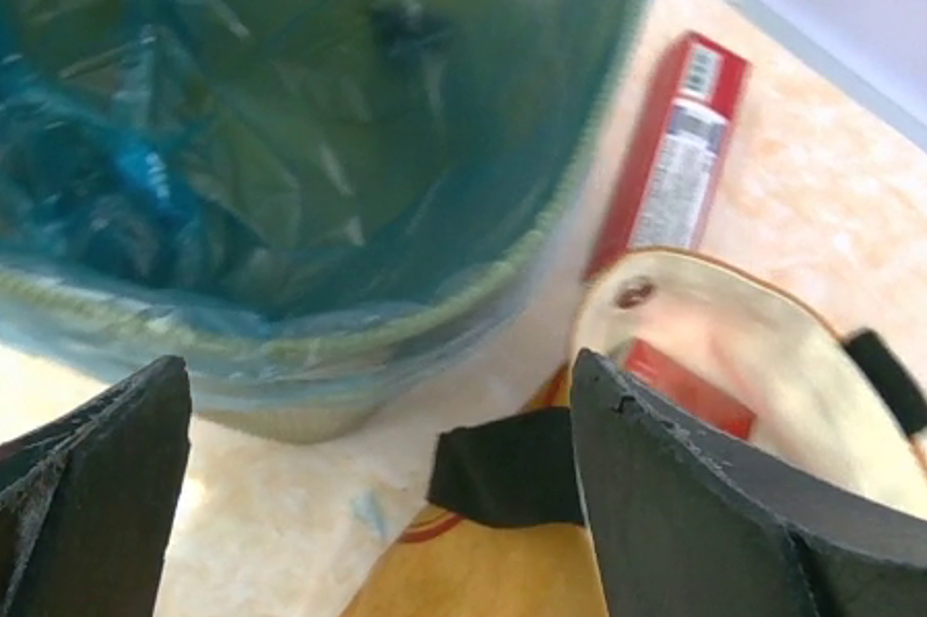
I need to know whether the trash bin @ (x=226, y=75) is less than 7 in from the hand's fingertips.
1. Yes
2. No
2. No
